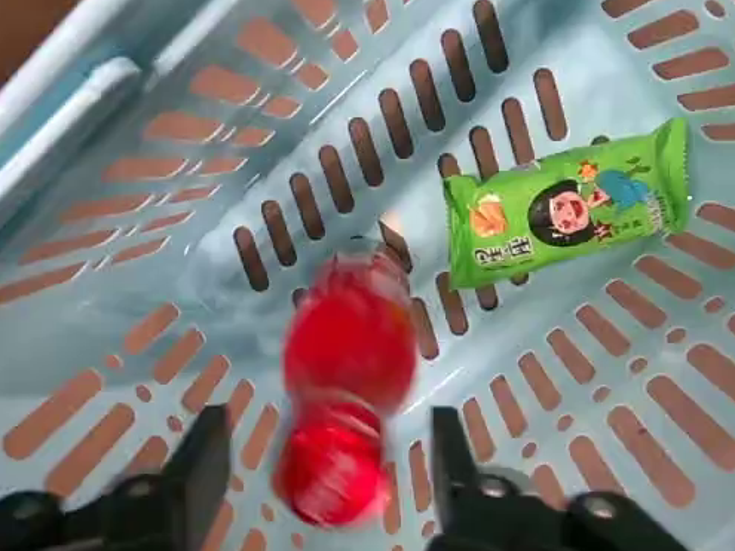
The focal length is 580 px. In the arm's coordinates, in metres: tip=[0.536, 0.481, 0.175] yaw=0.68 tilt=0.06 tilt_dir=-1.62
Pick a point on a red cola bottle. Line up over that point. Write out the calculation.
Red cola bottle: at (343, 367)
Spot straight below the gripper: (332, 428)
Gap right in the picture: about 0.000 m
Gap up in the picture: about 0.000 m
Picture right, in the arm's axes = (cos(yaw), sin(yaw)) = (cos(0.68), sin(0.68)) = (0.778, 0.629)
Picture up, in the arm's axes = (-sin(yaw), cos(yaw)) = (-0.629, 0.778)
Move = gap right * picture right + gap up * picture up = 0.000 * (0.778, 0.629) + 0.000 * (-0.629, 0.778) = (0.000, 0.000) m
Target = tip + move = (0.536, 0.481) + (0.000, 0.000) = (0.536, 0.481) m
Distance to move = sqrt(0.000^2 + 0.000^2) = 0.000 m
Already lined up (within 0.02 m)? 0.000 < 0.02, so yes
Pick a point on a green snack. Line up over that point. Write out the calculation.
Green snack: at (567, 208)
Spot straight below the gripper: (332, 428)
Gap right in the picture: about 0.101 m
Gap up in the picture: about 0.042 m
Picture right, in the arm's axes = (cos(yaw), sin(yaw)) = (cos(0.68), sin(0.68)) = (0.778, 0.629)
Picture up, in the arm's axes = (-sin(yaw), cos(yaw)) = (-0.629, 0.778)
Move = gap right * picture right + gap up * picture up = 0.101 * (0.778, 0.629) + 0.042 * (-0.629, 0.778) = (0.052, 0.096) m
Target = tip + move = (0.536, 0.481) + (0.052, 0.096) = (0.588, 0.577) m
Distance to move = sqrt(0.052^2 + 0.096^2) = 0.109 m
Already lined up (within 0.02 m)? 0.109 >= 0.02, so no
